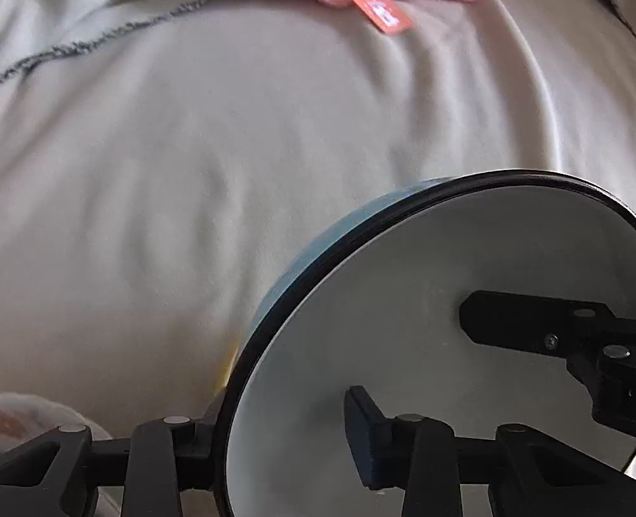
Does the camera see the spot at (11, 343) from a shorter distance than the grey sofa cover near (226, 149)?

Yep

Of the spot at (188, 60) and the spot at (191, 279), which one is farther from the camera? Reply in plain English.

In this photo, of the spot at (191, 279) and the spot at (188, 60), the more distant one is the spot at (188, 60).

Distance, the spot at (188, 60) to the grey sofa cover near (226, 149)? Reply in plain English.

Measured point to point, the spot at (188, 60) and the grey sofa cover near (226, 149) are 9.4 cm apart.

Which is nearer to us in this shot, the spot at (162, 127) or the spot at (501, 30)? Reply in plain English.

Of the spot at (162, 127) and the spot at (501, 30), the camera is closer to the spot at (162, 127).

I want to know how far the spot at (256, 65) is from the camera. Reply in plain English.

The spot at (256, 65) is at a depth of 34.1 cm.

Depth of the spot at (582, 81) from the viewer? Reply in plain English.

In this image, the depth of the spot at (582, 81) is roughly 39.2 cm.

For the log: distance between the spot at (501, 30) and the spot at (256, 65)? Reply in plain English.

The actual distance between the spot at (501, 30) and the spot at (256, 65) is close to 23.1 cm.

